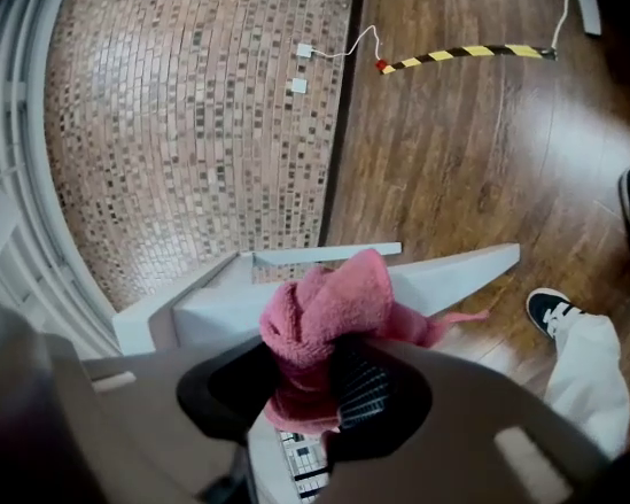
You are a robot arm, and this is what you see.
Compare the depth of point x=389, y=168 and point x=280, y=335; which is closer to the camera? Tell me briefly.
Between point x=389, y=168 and point x=280, y=335, the one that comes first in depth is point x=280, y=335.
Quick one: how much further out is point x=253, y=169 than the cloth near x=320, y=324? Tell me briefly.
Relative to the cloth near x=320, y=324, point x=253, y=169 is further back by 98.0 centimeters.
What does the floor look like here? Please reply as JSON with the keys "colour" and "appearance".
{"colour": "brown", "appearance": "shiny wood-look planks"}
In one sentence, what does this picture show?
A robot-style gripper holds a crumpled pink cloth in a room with a brown wood-look floor and a brick-patterned wall.
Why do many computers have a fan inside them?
The fan moves air through the computer to keep its parts from overheating.
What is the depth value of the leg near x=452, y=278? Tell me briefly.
The leg near x=452, y=278 lies at roughly 20.0 centimeters from the camera.
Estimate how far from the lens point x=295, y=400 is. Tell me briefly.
The camera sees point x=295, y=400 at a depth of 8.3 centimeters.
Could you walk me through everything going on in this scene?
A dark gripper is holding a bunched-up pink cloth above some pale furniture or framework. Beyond it are a wood-look floor with a yellow and black striped strip on it and a brick-patterned wall with two small white fittings. At the right, someone's leg in light trousers and a dark shoe with white stripes is visible.
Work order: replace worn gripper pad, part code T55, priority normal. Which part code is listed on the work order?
Part code T55
